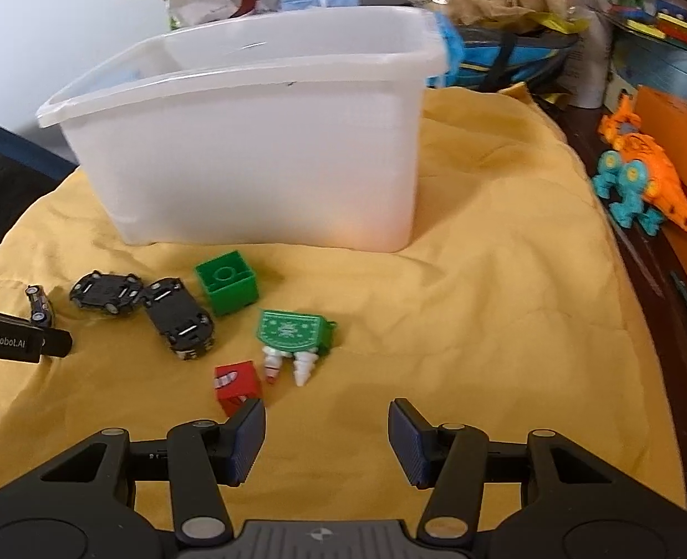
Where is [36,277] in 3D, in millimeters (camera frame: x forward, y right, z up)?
(289, -267, 7)

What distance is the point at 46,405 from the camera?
0.658ft

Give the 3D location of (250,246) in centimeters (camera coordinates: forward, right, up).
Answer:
(27.9, -6.4, 2.3)

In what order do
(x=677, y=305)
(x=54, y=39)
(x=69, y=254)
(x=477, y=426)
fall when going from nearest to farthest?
(x=477, y=426)
(x=677, y=305)
(x=69, y=254)
(x=54, y=39)

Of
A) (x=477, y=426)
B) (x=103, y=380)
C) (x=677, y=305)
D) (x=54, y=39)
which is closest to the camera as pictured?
(x=477, y=426)

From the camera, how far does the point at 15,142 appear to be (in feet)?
1.758

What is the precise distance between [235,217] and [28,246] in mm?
248

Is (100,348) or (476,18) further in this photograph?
(476,18)

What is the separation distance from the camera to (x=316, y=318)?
0.211 metres

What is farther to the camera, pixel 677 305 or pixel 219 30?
pixel 219 30

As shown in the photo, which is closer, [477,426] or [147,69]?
[477,426]

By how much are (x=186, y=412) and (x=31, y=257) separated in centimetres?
25.9

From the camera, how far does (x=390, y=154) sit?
224mm

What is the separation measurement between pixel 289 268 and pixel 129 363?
4.66 inches

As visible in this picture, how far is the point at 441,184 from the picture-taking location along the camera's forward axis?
12.90 inches

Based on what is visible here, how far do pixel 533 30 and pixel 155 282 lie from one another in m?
0.511

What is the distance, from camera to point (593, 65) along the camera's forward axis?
0.467 meters

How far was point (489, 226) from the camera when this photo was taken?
0.899 feet

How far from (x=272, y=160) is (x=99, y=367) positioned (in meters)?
0.166

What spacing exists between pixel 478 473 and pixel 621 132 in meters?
0.368

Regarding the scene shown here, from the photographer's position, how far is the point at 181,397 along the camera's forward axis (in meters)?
0.207

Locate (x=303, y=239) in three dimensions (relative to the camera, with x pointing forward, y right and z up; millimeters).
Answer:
(282, -28, 27)

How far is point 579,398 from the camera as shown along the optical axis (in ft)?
0.580
